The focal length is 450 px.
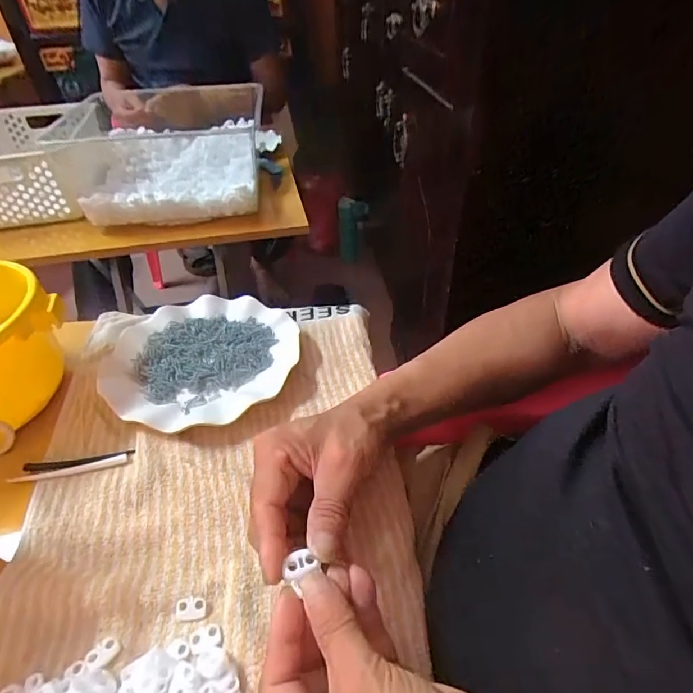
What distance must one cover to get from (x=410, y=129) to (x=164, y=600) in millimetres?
795

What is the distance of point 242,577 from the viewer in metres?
0.300

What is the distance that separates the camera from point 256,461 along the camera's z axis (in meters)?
0.280

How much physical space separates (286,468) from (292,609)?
7.7 cm

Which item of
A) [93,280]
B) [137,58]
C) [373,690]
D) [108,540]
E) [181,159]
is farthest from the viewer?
[137,58]

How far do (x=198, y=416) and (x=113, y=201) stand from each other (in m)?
0.437

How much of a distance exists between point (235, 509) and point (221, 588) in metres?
0.057

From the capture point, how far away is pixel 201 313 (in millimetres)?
497

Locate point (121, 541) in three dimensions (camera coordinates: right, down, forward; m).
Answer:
(-0.163, 0.141, 0.324)

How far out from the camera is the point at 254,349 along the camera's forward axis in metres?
0.458

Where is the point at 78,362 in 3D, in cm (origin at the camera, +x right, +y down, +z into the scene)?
(-27.9, 1.7, 46.7)

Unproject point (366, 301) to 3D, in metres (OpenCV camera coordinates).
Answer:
(0.076, -0.165, 1.652)

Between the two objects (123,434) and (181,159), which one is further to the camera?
(181,159)

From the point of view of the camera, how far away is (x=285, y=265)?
137.5cm

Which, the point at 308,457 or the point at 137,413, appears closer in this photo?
the point at 308,457

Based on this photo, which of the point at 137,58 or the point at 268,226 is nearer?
the point at 268,226

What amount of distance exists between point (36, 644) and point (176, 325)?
293mm

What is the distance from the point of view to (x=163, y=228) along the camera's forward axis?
2.299 feet

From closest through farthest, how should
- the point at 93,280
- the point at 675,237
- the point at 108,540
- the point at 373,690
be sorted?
the point at 373,690
the point at 675,237
the point at 108,540
the point at 93,280

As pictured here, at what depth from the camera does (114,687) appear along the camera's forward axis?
24.8cm

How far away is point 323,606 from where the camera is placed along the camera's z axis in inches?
9.10

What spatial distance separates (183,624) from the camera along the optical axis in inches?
11.09

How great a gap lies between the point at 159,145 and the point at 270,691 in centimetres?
84.1
